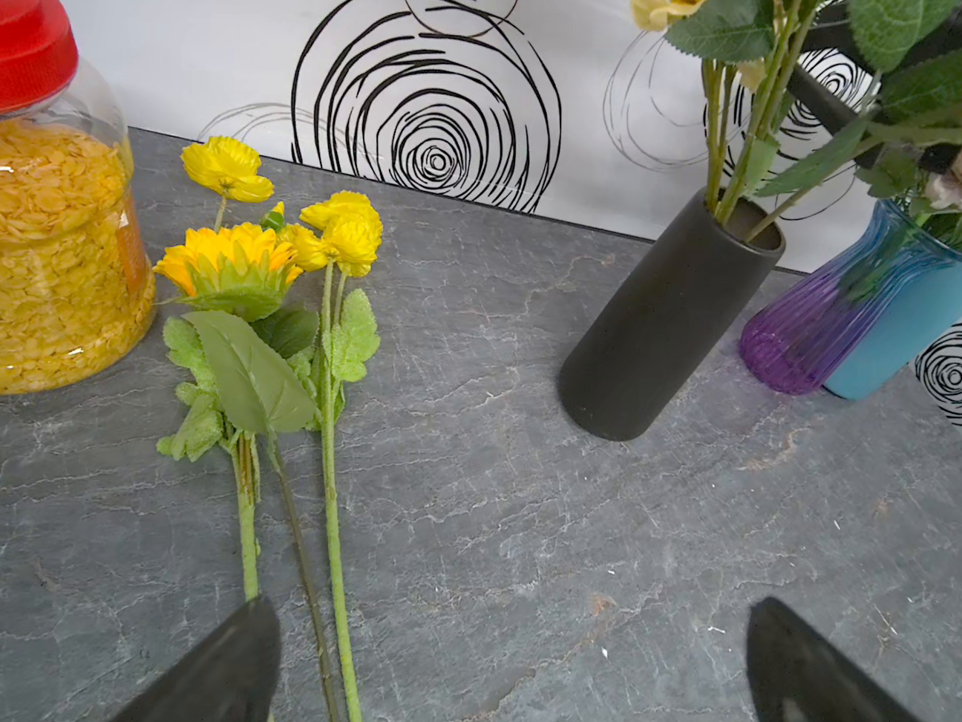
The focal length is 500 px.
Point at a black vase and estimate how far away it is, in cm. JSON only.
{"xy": [666, 318], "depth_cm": 36.7}
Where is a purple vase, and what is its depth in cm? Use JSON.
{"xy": [805, 333], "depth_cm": 56.0}
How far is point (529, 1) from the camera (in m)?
0.513
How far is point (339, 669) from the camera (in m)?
0.285
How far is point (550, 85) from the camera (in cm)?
57.7
